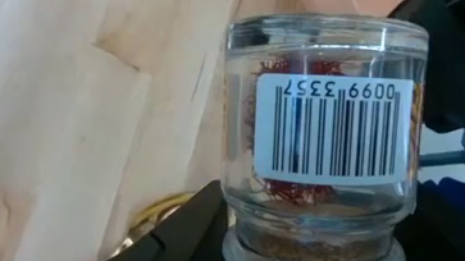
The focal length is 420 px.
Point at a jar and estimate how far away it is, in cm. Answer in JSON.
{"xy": [326, 73], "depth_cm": 7.0}
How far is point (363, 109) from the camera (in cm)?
7.0
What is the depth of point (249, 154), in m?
0.076
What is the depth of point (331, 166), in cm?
7.2
